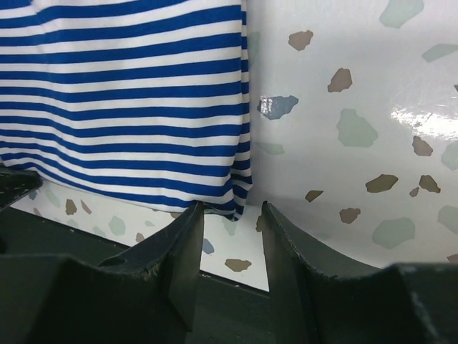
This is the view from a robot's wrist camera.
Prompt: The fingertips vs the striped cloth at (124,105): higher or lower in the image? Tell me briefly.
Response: The fingertips are lower in the image.

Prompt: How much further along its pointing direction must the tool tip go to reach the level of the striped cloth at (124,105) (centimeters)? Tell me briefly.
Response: Something like 4.4 centimetres.

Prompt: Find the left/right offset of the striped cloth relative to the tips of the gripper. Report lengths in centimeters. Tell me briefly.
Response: 5.8 centimetres left, roughly.

